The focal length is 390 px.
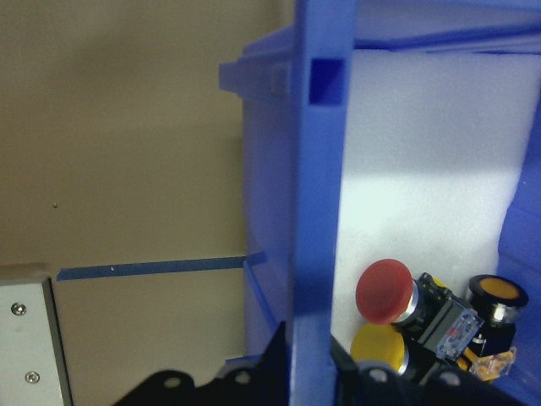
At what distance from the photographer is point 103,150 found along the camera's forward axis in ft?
0.932

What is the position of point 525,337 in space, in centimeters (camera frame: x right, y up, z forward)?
(15.9, -8.5, 24.5)

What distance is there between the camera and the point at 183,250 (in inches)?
12.31

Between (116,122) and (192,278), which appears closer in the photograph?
(116,122)

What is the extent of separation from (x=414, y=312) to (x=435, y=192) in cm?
7.3

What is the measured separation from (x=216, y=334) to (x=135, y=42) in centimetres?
23.8

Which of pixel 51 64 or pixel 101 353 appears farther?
pixel 101 353

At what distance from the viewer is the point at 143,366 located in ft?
1.100

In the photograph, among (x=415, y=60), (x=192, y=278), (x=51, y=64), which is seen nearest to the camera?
(x=415, y=60)

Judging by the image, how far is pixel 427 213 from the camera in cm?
24.1

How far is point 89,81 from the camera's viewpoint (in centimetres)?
27.3

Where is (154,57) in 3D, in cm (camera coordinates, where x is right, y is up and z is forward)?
(-8.3, 10.1, 27.2)

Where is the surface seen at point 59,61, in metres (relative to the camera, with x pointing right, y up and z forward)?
(-0.148, 0.098, 0.270)

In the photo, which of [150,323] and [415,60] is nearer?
[415,60]

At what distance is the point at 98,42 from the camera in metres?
0.267

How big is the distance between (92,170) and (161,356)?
0.546 feet

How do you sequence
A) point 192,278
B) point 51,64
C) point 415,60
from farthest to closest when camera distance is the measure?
point 192,278 > point 51,64 > point 415,60

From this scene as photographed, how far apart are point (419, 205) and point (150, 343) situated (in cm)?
24.4

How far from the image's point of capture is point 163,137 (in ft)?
0.938

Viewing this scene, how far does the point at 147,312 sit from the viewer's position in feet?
1.062

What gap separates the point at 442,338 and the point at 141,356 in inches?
9.57

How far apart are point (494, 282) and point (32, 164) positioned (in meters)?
0.329

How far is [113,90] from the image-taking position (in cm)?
27.5
